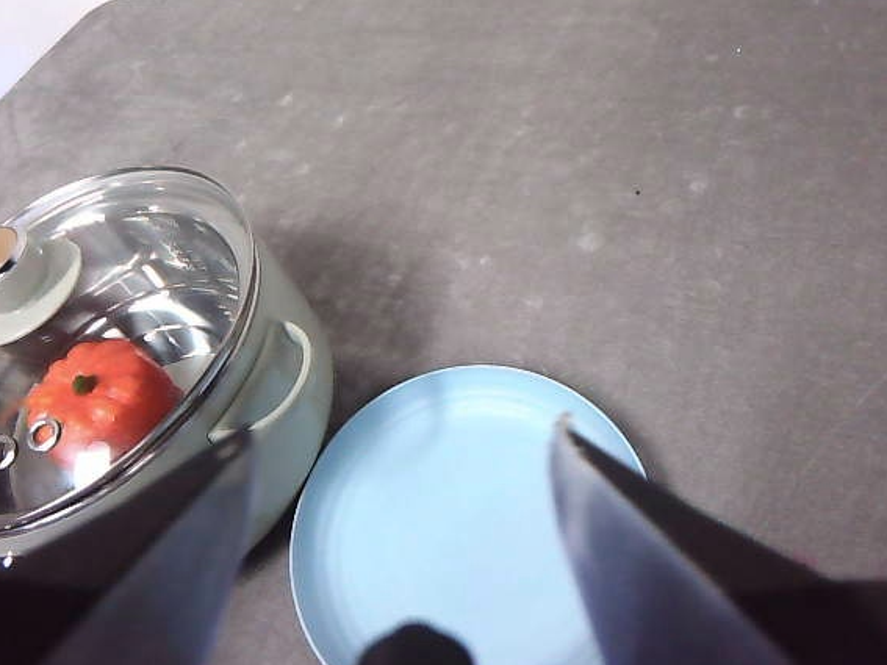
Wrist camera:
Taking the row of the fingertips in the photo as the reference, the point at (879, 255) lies above it.
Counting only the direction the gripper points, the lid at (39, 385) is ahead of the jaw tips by 259 mm.
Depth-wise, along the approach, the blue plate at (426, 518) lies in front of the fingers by 222 mm.
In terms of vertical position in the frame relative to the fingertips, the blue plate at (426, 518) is further down.
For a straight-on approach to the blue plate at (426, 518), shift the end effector 13 mm right and 191 mm down.
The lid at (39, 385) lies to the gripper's left.
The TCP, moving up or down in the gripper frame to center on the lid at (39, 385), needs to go 123 mm down.
